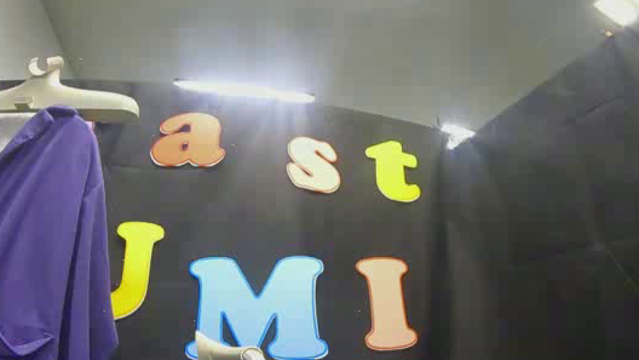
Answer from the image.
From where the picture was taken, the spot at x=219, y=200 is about 1.13 meters away.
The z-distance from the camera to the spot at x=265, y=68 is 3.15 meters.
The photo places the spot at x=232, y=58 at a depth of 3.05 meters.
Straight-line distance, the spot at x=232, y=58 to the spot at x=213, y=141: 2.08 meters.
